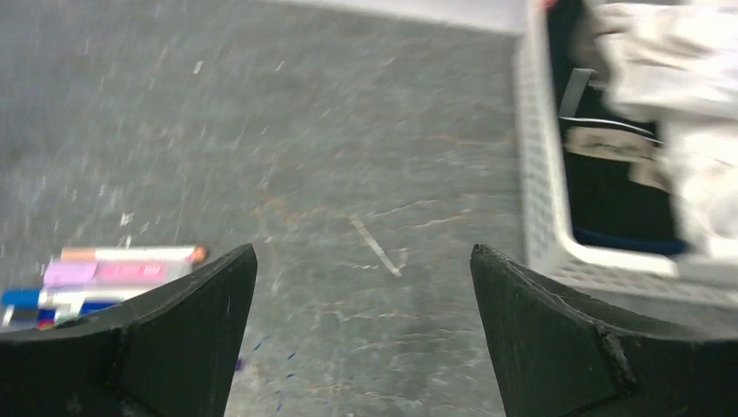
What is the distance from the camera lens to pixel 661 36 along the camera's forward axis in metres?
0.290

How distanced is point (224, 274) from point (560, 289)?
0.096 meters

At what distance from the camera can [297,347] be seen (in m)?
0.284

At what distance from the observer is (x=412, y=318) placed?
29.3 centimetres

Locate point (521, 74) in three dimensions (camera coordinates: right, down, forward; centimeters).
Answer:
(16.3, -14.3, 39.4)

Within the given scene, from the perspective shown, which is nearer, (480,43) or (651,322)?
(651,322)

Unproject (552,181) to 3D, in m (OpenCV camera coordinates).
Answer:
(0.127, -0.020, 0.258)

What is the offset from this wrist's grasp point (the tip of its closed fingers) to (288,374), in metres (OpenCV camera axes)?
(-0.056, 0.105, 0.126)

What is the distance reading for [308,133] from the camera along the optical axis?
387 millimetres

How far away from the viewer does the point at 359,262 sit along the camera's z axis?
0.316 metres

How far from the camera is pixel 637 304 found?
292 mm

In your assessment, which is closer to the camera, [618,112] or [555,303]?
[555,303]

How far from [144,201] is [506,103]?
376 millimetres

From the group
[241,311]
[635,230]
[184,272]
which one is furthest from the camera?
[184,272]

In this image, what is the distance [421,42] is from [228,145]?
25.6 cm

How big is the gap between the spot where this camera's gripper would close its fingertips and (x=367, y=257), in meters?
0.171

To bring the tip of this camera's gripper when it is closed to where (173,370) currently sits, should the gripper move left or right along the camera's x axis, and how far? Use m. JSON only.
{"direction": "left", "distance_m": 0.043}

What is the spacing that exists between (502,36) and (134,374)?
495 millimetres

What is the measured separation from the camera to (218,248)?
326 millimetres

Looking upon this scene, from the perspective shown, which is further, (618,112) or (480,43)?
(480,43)

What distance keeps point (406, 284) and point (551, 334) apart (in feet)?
0.733

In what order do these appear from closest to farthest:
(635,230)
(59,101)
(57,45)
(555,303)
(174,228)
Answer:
(555,303), (635,230), (174,228), (59,101), (57,45)

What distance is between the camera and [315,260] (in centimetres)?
31.9

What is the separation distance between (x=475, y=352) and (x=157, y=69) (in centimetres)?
45.8

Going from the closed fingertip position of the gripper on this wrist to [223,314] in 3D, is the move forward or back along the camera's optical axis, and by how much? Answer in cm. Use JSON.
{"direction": "back", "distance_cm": 3.5}

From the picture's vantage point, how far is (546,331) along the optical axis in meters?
0.087

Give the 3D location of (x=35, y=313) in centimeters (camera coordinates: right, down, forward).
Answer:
(-26.1, 8.1, 29.3)
